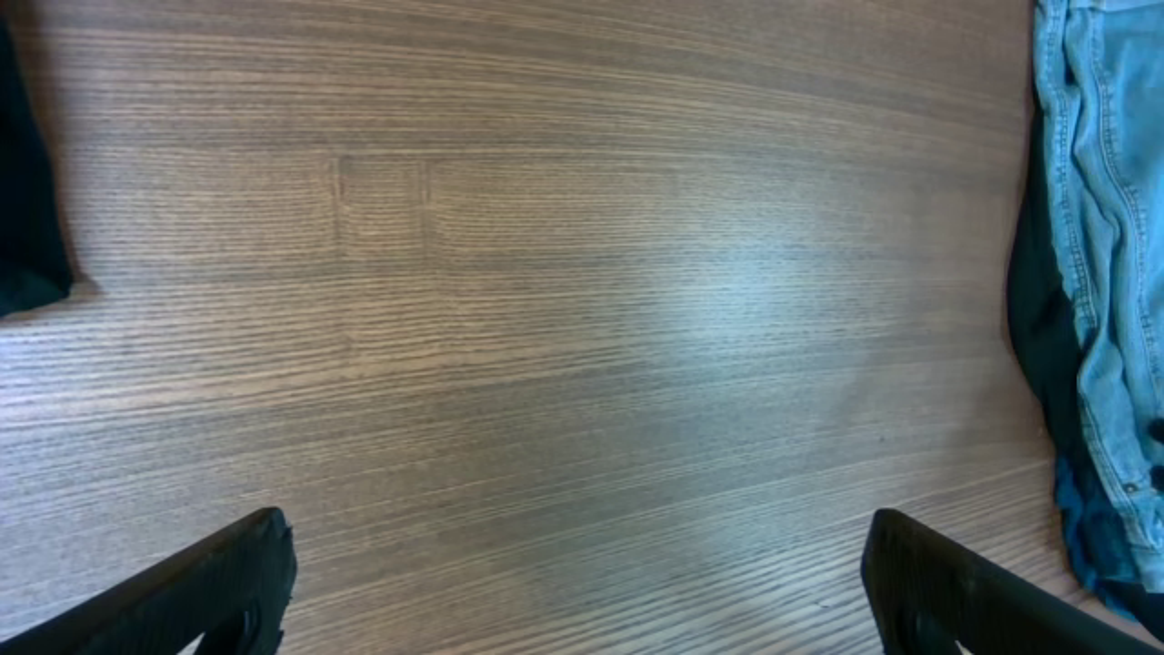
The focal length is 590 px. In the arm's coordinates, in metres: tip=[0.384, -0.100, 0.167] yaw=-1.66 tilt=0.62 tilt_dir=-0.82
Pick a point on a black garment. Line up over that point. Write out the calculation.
Black garment: pixel (33, 262)
Spot straight below the gripper: (405, 400)
Error right in the image ≈ -0.120 m
Error up in the image ≈ 0.053 m
Image right, in the arm's axes = (cos(yaw), sin(yaw)) = (cos(-1.66), sin(-1.66)) = (-0.089, -0.996)
Image up, in the arm's axes = (-sin(yaw), cos(yaw)) = (0.996, -0.089)
Move = error right * image right + error up * image up = -0.120 * (-0.089, -0.996) + 0.053 * (0.996, -0.089) = (0.063, 0.115) m
New position = tip + move = (0.384, -0.100) + (0.063, 0.115) = (0.447, 0.015) m
Length of the move = sqrt(0.063^2 + 0.115^2) = 0.131 m
Lined up before the move (within 0.02 m)? 0.131 >= 0.02, so no
